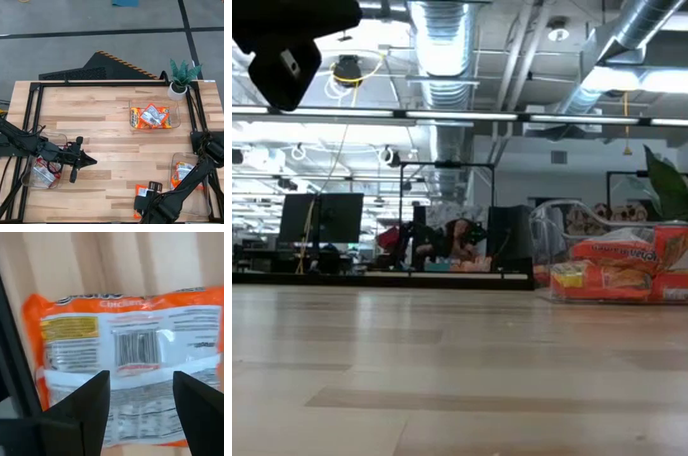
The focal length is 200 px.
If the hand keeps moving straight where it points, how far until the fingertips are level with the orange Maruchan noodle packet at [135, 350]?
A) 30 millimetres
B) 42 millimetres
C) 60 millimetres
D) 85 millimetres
A
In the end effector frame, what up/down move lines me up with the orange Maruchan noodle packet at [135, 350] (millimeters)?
up: 5 millimetres
